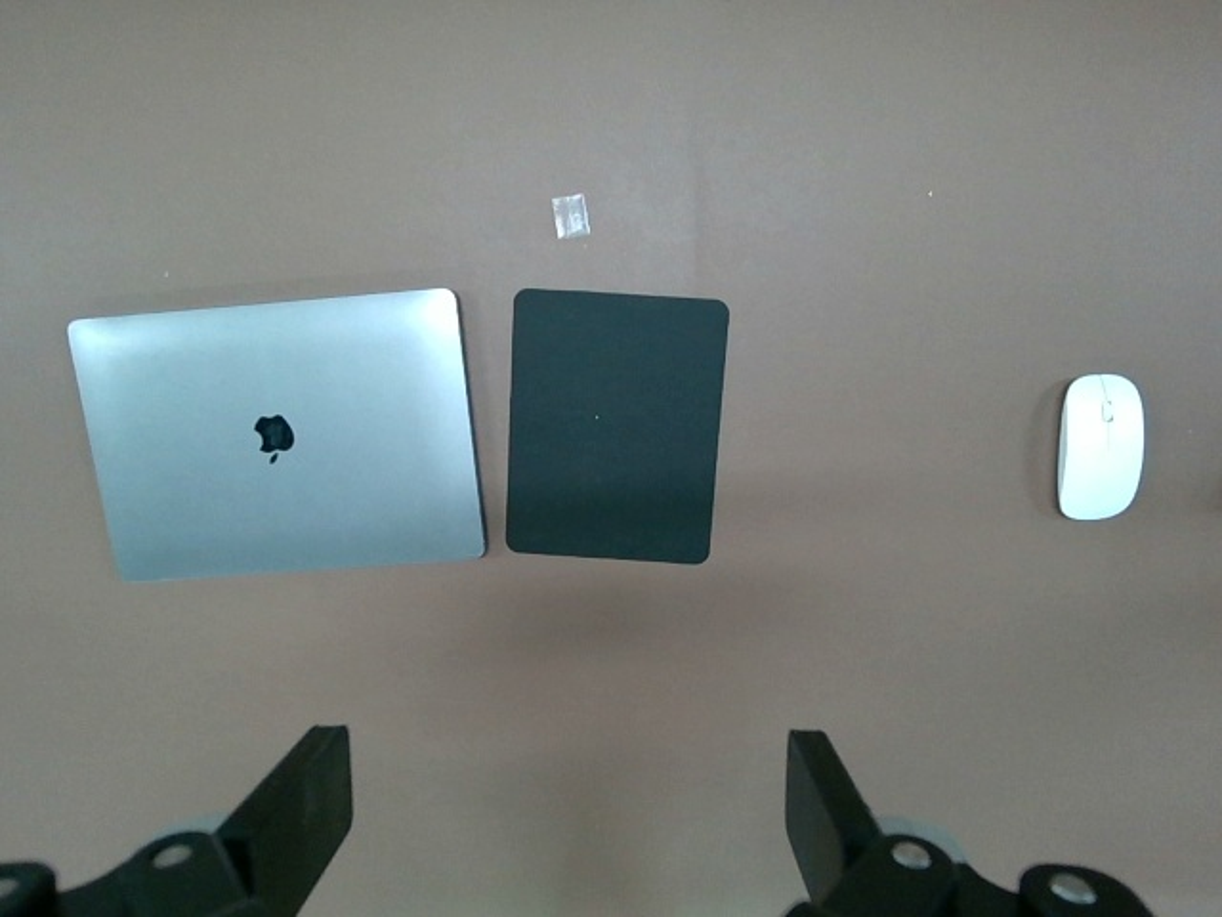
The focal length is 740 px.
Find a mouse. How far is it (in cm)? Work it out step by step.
Position in the image: (1102, 446)
Edges: (1100, 375), (1100, 518)
Size in the image = 518 - 375 = 143 px
Real size ~ 11.1 cm
Distance from the camera = focal length * real size / size in the image = 740 * 11.1 / 143 = 57.4 cm
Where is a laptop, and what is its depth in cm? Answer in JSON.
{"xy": [281, 434], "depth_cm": 57.6}
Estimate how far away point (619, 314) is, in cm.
56.0
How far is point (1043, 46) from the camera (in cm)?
51.8
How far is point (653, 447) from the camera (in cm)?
57.8
